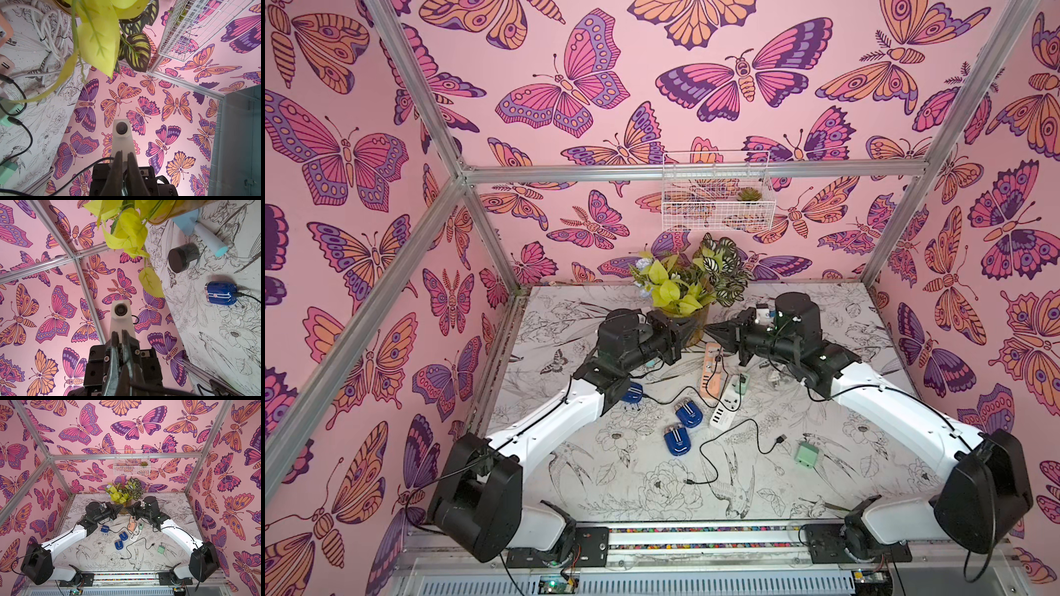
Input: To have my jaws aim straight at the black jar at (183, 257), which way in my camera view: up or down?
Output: up
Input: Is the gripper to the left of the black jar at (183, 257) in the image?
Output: yes
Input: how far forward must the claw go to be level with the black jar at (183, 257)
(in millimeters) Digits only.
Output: 298
